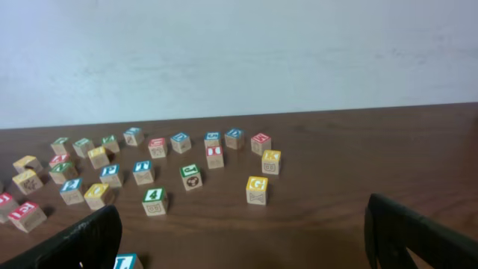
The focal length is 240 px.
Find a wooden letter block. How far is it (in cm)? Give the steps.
Pixel: (256, 189)
Edge pixels: (256, 204), (257, 177)
Size in pixels = √((257 - 256)² + (204 - 177)²) = 27 px
Physical size ≈ 4.2 cm
Depth = focal length × physical size / size in pixels = 240 × 4.2 / 27 = 37.3 cm
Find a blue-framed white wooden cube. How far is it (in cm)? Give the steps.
Pixel: (143, 170)
Edge pixels: (141, 162), (145, 183)
Size in pixels = √((145 - 141)² + (183 - 162)²) = 21 px
Physical size ≈ 3.9 cm
Depth = focal length × physical size / size in pixels = 240 × 3.9 / 21 = 44.6 cm
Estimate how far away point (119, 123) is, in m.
0.66
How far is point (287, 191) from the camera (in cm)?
39.3
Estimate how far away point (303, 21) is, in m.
0.52
